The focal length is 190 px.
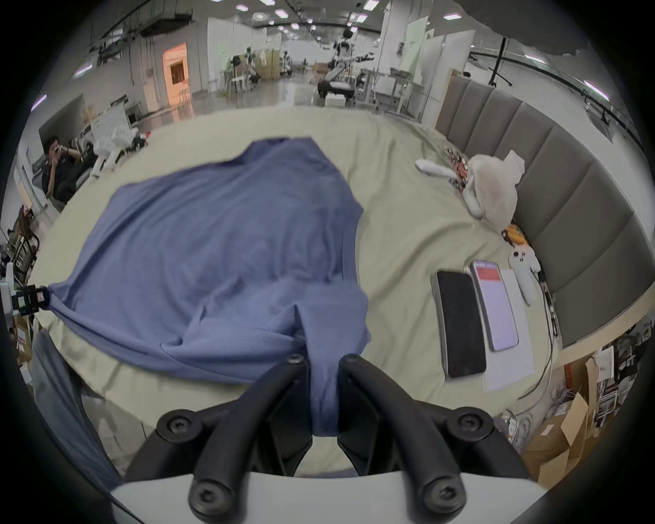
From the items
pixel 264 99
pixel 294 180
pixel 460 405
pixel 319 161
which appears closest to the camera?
pixel 460 405

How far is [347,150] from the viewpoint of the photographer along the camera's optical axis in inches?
18.03

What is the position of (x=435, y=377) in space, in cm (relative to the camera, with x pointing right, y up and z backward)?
(13.4, -14.3, -19.0)

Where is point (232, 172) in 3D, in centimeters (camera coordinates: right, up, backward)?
(-20.7, 19.5, -36.0)

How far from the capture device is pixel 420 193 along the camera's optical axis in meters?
0.38

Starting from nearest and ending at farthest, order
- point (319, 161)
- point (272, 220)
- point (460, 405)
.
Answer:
1. point (460, 405)
2. point (272, 220)
3. point (319, 161)

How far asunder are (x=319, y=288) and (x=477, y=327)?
245 millimetres

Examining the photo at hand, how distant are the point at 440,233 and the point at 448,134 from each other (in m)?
0.74

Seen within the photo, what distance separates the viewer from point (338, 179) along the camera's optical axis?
361mm

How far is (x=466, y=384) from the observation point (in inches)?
7.11

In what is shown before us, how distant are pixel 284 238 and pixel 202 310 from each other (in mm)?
148

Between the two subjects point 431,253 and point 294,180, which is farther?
point 294,180

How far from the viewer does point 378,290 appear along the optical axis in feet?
0.82

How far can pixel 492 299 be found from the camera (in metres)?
0.25

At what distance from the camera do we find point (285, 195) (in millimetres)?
326

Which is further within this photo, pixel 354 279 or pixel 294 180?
pixel 294 180

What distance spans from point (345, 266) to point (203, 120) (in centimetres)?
98.3

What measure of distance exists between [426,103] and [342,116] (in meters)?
2.85

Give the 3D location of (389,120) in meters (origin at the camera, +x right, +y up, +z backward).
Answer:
(0.282, 0.651, -0.707)

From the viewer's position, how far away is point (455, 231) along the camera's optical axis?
333mm

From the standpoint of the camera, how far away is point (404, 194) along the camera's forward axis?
14.69 inches

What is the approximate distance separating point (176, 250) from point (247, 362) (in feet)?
0.69

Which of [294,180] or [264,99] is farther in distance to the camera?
[264,99]
